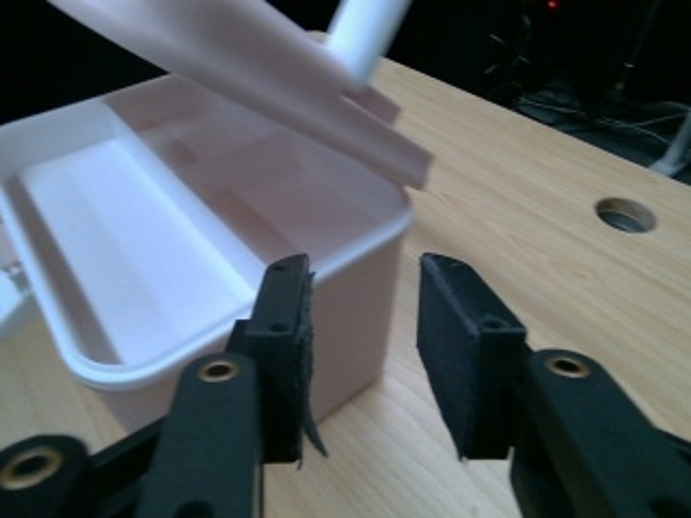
camera to the raised lid at x=240, y=44 distance pls
[centimetres] Leave out the unit. Answer: 11.7
For this image, determine the depth of the surface at x=342, y=197. [centimetres] Leave out the unit. Answer: 25.9
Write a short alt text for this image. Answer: Black gripper jaws beside an open compartment box on a wooden table.
Estimate the distance between the camera and the surface at x=266, y=193. [centimetres] Leave out the unit. Answer: 26.6
the depth at the surface at x=65, y=156 (centimetres)? Leave out the unit. Answer: 28.9
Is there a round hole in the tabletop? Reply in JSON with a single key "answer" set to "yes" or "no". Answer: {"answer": "yes"}
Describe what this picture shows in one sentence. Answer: A black two-fingered gripper is open in front of a pale pink and white plastic box with compartments and a raised lid, standing on a light wooden table.
